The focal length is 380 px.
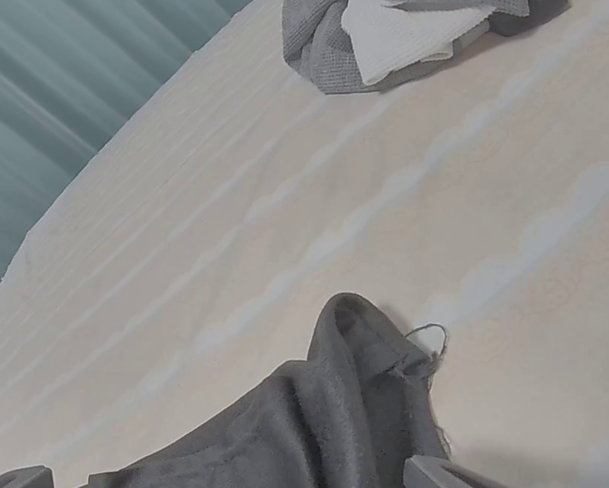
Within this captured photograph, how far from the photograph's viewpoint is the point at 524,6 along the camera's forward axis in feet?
0.65

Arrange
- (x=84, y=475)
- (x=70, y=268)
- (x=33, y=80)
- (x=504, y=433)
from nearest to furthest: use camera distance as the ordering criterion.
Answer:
(x=504, y=433), (x=84, y=475), (x=70, y=268), (x=33, y=80)

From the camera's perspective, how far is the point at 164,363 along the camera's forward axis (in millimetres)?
227

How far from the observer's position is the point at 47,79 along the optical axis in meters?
1.21

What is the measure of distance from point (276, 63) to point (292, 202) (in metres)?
0.29

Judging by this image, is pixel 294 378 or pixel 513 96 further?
pixel 513 96

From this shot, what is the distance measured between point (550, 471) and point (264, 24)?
74.2cm

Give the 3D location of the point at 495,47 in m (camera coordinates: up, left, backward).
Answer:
(0.122, -0.123, -0.224)

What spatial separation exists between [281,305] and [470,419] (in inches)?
4.33

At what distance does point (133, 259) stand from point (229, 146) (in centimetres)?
15.2

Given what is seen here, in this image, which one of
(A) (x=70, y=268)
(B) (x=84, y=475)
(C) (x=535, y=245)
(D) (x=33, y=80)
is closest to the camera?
(C) (x=535, y=245)

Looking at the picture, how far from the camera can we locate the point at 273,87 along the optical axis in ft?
1.34

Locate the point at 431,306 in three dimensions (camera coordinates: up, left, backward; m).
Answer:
(-0.024, -0.050, -0.151)

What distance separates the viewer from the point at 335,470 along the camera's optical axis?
4.24 inches

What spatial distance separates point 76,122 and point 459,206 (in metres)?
1.59

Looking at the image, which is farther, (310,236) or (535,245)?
(310,236)

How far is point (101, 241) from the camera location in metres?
0.48

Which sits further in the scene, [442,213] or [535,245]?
[442,213]

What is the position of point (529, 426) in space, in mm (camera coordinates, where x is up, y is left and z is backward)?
(-53, -71, -105)

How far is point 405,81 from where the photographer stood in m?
0.26

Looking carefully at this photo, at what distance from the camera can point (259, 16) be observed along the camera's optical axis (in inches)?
29.34

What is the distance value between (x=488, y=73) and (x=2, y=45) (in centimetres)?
162.4

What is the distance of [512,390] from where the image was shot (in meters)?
0.12
